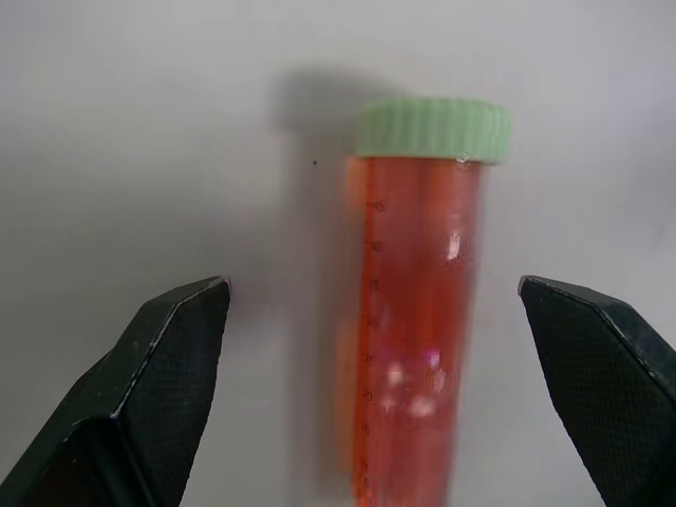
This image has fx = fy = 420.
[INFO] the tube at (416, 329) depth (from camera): 4.0 inches.
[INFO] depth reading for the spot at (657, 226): 5.7 inches.
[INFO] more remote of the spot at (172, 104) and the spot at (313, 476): The spot at (313, 476).
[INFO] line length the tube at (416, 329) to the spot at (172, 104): 3.1 inches.
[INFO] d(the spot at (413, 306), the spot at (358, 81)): 2.4 inches.
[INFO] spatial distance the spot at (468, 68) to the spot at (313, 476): 5.0 inches.
